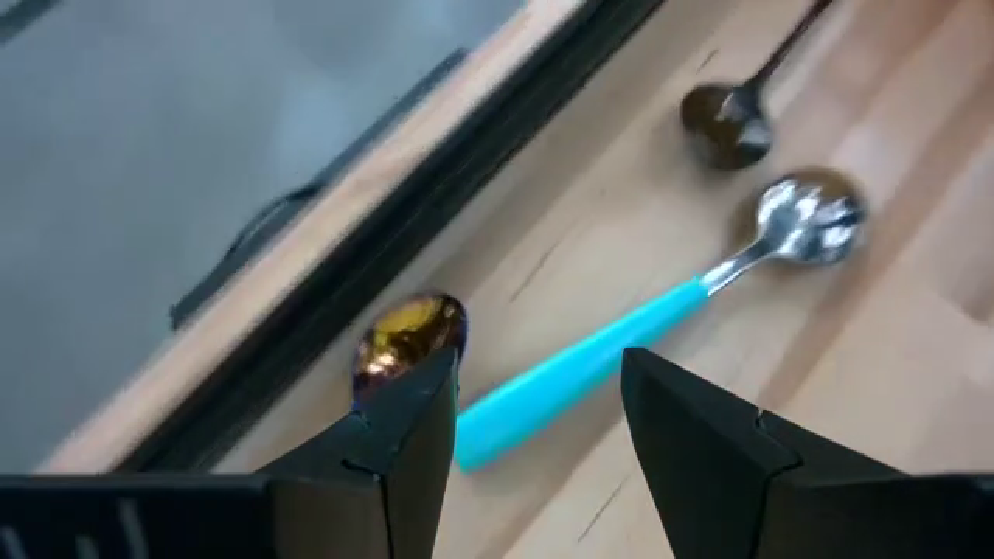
sideways move needed to align with the teal-handled spoon? A rough figure will do. Spell it out. right: eleven centimetres
Robot, how far up or down in your own frame do you need to shift to line up with the teal-handled spoon? A rough figure will do. Spell it out. up: two centimetres
Where along the depth axis is the teal handle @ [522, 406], counting from the camera? A rough figure will do. Spell it out. sixteen centimetres
which direction should the robot hand go, and how much, to face the teal handle straight on
A rough figure will do. Spell it out. left: zero centimetres, down: four centimetres
How far away along the pointing direction is the teal-handled spoon from the gripper fingertips? A rough figure will do. Spell it out. nine centimetres
